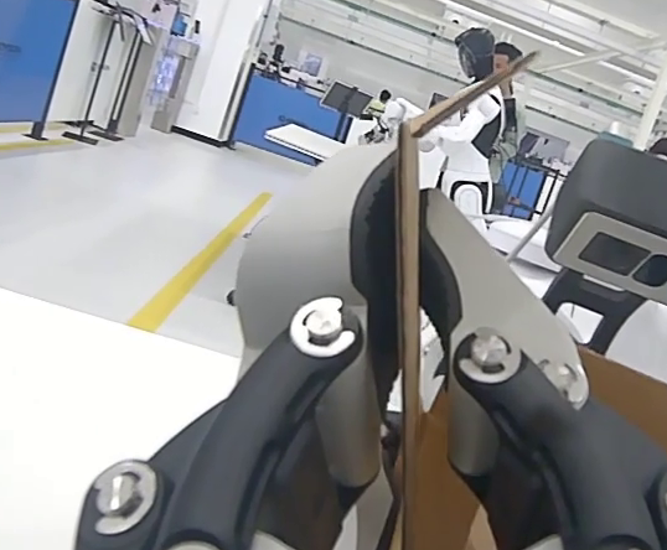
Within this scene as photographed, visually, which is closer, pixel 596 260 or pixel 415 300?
pixel 415 300

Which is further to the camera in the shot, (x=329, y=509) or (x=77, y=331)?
(x=77, y=331)

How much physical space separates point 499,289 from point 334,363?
3.2 centimetres

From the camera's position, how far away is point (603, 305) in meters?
0.23

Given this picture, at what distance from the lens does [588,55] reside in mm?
5797

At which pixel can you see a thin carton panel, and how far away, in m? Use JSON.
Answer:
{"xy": [410, 312], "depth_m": 0.111}

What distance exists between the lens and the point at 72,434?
0.52 m

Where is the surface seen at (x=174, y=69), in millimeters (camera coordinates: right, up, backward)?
(-1481, 1903, -5487)

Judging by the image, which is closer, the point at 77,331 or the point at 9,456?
the point at 9,456

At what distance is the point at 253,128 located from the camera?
5.85 meters

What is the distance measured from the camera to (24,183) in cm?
329.9

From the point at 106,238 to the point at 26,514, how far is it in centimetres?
269.9

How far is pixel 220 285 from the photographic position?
288.4 centimetres

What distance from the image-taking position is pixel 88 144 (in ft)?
15.48

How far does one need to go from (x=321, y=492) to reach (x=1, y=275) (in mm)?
2463

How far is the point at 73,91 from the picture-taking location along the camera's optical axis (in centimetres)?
433.6

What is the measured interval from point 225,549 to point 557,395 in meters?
0.05

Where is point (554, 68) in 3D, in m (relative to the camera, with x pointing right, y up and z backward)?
(2.283, 2.126, -5.743)
